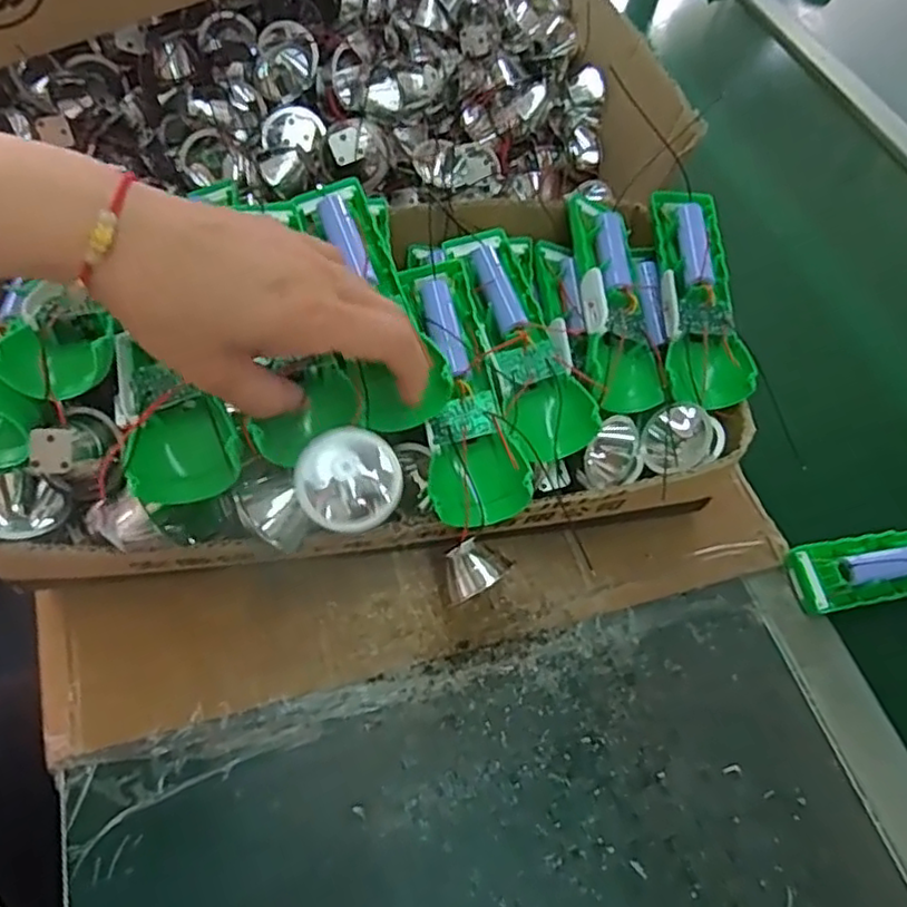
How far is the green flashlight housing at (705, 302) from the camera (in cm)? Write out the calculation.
Edge pixels: (665, 191), (722, 409)
Real size ≈ 14.3 cm
Size in the image = √((722 − 665)² + (409 − 191)²) = 225 px
Focal length ≈ 710 px
Depth = focal length × real size / size in the image = 710 × 14.3 / 225 = 45.1 cm
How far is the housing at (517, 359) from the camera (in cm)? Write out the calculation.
Edge pixels: (472, 239), (570, 457)
Real size ≈ 14.4 cm
Size in the image = √((570 − 472)² + (457 − 239)²) = 239 px
Depth = focal length × real size / size in the image = 710 × 14.4 / 239 = 42.8 cm
